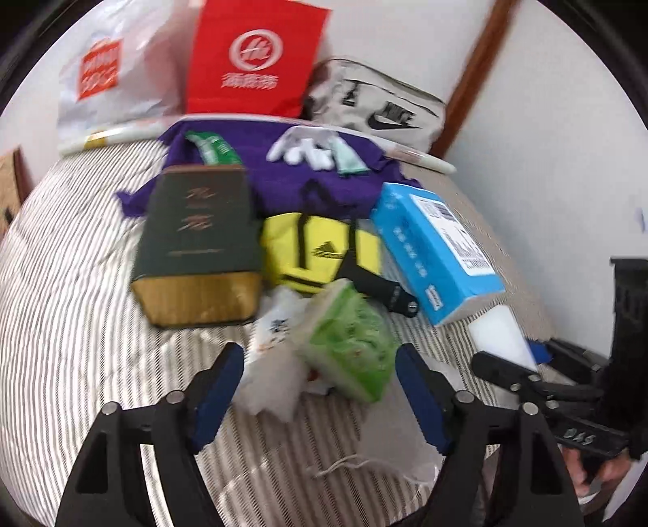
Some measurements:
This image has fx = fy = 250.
- Distance, the purple cloth seen at (283, 174) to the green tissue pack seen at (348, 344), in centimetres?
- 24.3 cm
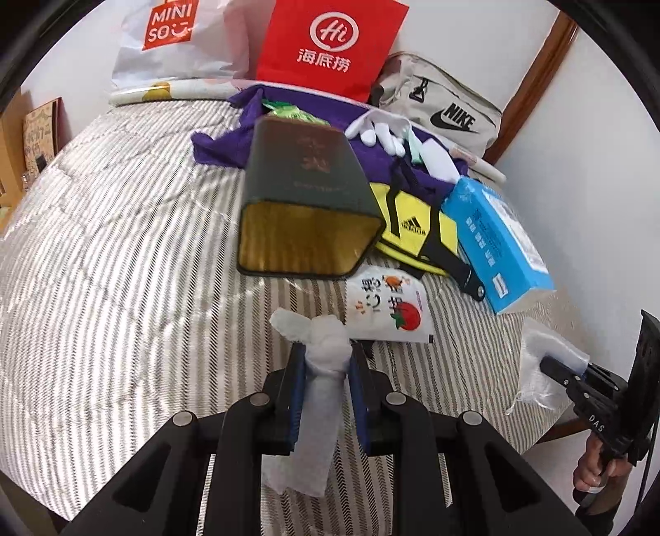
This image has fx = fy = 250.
- Distance, the white foam sheet seen at (318, 412) to the dark green tin seen at (305, 198), in centimetres?
- 10.2 cm
